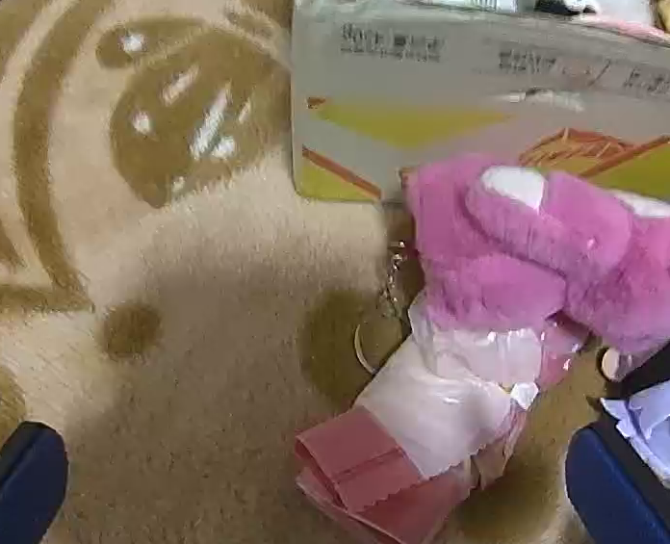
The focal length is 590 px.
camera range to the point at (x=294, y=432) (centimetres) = 18.7
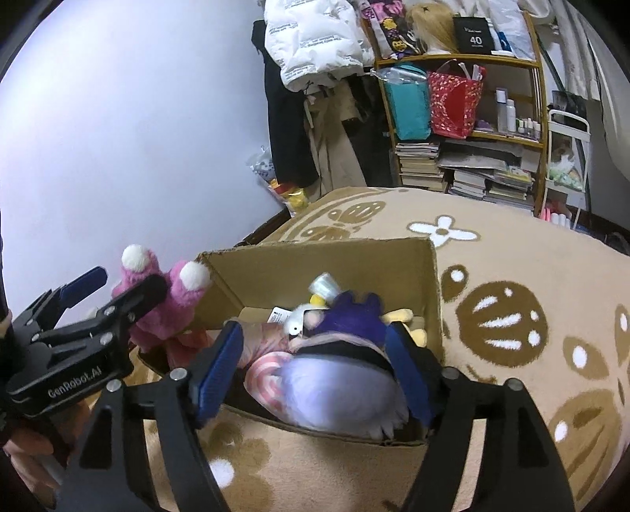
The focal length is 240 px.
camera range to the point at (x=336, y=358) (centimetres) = 11.1
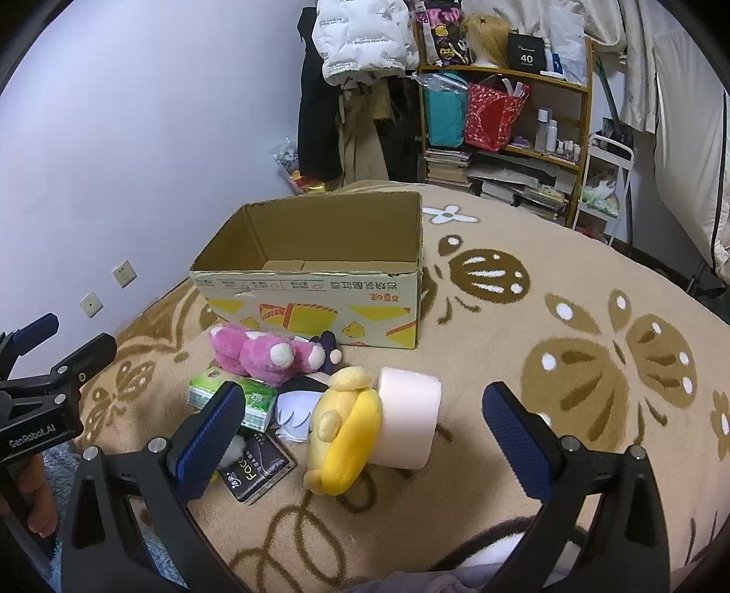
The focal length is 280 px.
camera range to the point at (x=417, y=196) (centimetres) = 30.7
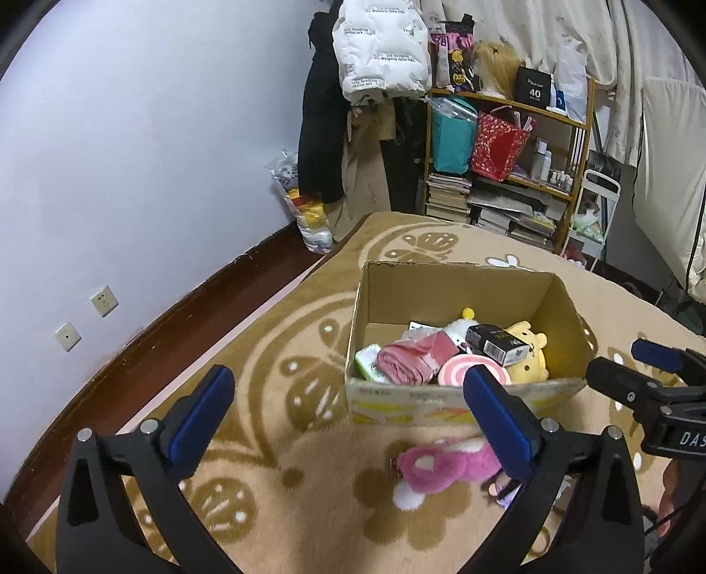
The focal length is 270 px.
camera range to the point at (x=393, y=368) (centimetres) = 20.9
